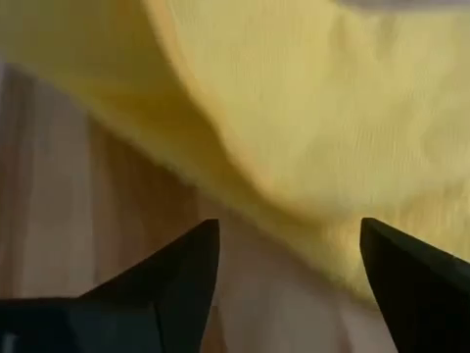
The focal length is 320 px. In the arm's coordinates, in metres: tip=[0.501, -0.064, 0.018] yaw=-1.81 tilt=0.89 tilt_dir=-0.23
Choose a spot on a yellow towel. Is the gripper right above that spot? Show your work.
Yellow towel: at (337, 113)
Going straight down, the gripper lands at: (289, 249)
Offset right in the image ~ 0.025 m
Offset up in the image ~ 0.064 m
Image right, in the arm's axes = (cos(yaw), sin(yaw)) = (cos(-1.81), sin(-1.81)) = (-0.237, -0.972)
Image up, in the arm's axes = (-sin(yaw), cos(yaw)) = (0.972, -0.237)
Move = offset right * image right + offset up * image up = 0.025 * (-0.237, -0.972) + 0.064 * (0.972, -0.237) = (0.056, -0.039) m
New position = tip + move = (0.501, -0.064) + (0.056, -0.039) = (0.557, -0.103) m
Distance to move = sqrt(0.056**2 + (-0.039)**2) = 0.068 m
Lined up (within 0.02 m)? 0.068 >= 0.02, so no
